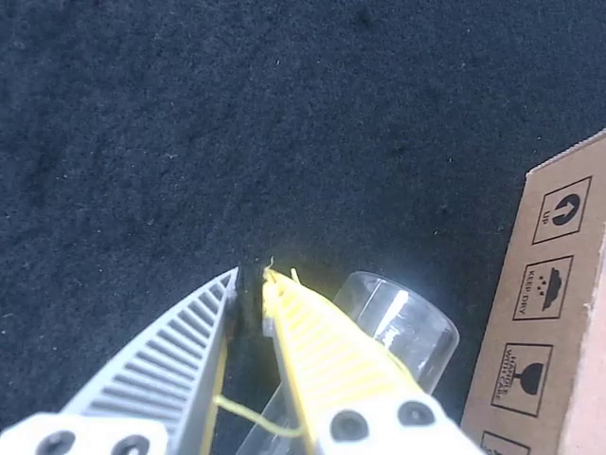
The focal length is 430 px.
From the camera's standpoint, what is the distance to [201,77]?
0.598ft

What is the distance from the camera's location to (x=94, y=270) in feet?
0.51

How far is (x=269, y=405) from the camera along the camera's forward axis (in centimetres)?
15.0

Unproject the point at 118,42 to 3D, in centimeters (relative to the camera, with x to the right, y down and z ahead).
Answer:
(-7.2, -7.5, 18.0)

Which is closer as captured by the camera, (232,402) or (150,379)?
(150,379)

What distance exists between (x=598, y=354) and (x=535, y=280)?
0.129ft

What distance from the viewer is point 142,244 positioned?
0.526 feet

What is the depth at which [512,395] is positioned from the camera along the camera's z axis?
0.453 feet

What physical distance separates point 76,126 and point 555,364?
0.602ft

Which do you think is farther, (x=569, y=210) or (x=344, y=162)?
(x=344, y=162)

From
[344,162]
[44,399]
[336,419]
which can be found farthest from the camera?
[344,162]

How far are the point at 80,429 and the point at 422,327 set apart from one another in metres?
0.10

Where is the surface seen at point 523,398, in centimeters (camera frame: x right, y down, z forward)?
(7.1, 5.4, 13.2)

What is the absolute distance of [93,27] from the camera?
7.10 inches

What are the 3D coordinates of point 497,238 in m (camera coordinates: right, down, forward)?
(0.088, 0.007, 0.185)

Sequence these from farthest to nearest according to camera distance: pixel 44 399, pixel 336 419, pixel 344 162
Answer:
1. pixel 344 162
2. pixel 44 399
3. pixel 336 419

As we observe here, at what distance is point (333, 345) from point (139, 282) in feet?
0.28

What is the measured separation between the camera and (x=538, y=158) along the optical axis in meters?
0.20

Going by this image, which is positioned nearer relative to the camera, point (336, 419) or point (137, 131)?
point (336, 419)

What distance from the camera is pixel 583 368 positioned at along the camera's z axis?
0.381ft

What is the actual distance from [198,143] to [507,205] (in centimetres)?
13.5

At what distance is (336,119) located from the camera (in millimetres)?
188

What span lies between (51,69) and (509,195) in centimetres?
19.9
